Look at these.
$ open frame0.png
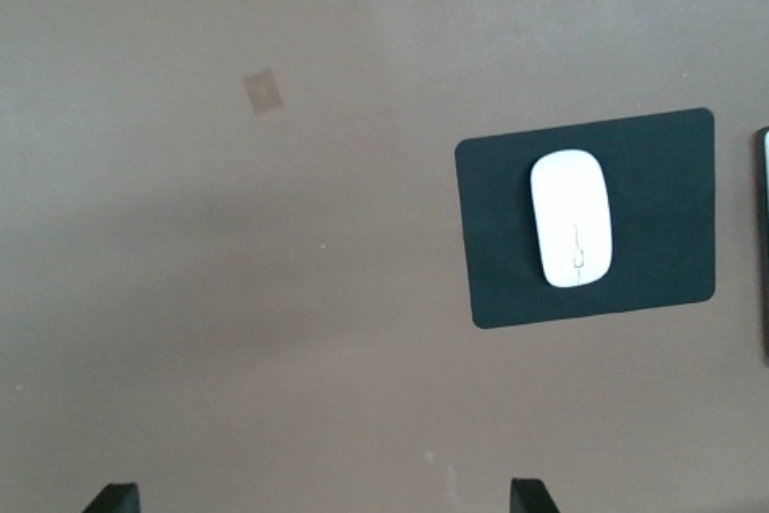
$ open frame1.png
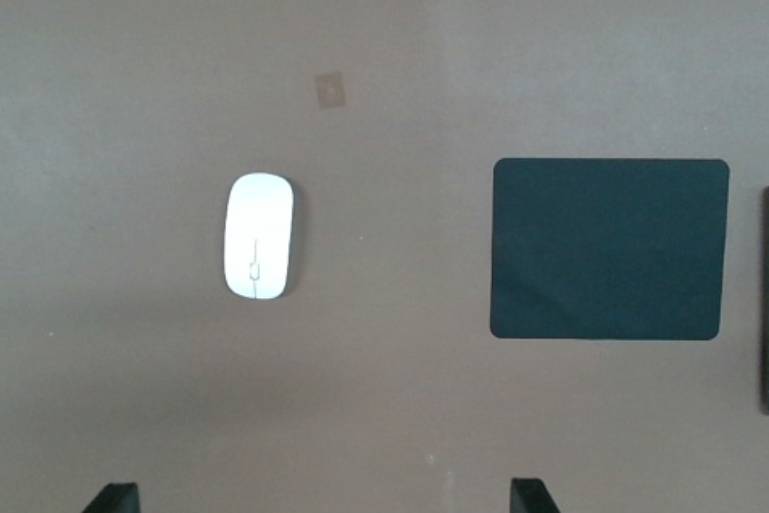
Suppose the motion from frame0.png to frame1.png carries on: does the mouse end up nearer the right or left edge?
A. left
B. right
A.
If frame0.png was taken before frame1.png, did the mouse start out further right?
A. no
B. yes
B.
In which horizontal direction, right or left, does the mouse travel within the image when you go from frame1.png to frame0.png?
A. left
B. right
B.
